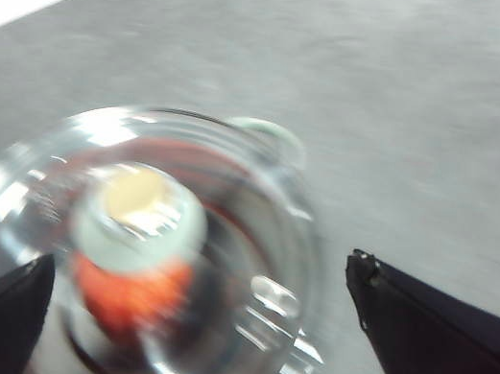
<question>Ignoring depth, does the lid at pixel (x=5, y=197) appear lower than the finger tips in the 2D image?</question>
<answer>No</answer>
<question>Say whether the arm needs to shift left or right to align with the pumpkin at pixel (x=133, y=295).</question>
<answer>Left</answer>
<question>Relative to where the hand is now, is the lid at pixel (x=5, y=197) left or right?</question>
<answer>Left</answer>
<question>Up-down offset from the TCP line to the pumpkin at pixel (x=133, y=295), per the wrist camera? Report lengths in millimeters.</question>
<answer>Down 104 millimeters</answer>
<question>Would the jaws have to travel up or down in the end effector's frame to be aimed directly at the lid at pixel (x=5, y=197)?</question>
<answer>Down</answer>
